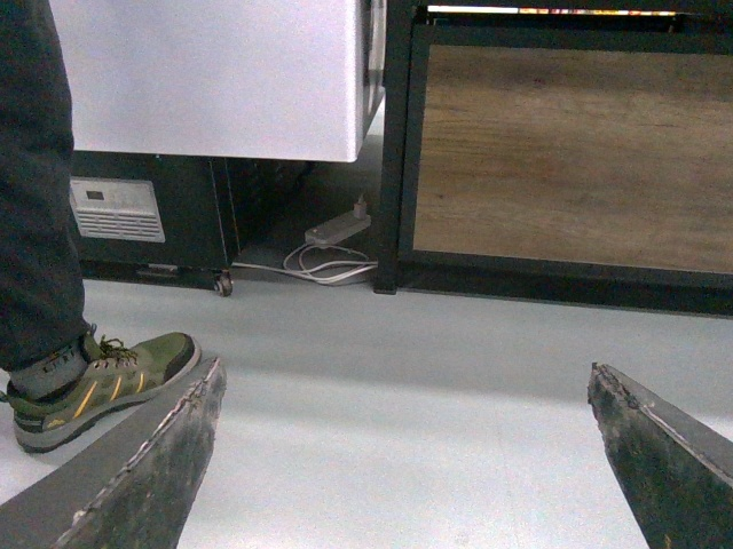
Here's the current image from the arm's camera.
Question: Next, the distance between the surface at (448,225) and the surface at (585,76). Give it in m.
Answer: 0.34 m.

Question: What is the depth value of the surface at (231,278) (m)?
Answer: 1.06 m.

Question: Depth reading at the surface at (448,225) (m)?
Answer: 0.90 m.

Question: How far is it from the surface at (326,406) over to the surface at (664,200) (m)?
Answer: 0.71 m.

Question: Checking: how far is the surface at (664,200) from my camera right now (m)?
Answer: 0.82 m.

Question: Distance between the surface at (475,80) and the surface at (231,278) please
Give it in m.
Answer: 0.66 m.

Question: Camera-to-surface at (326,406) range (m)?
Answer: 0.75 m.

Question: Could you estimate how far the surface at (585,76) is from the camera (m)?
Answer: 0.73 m.

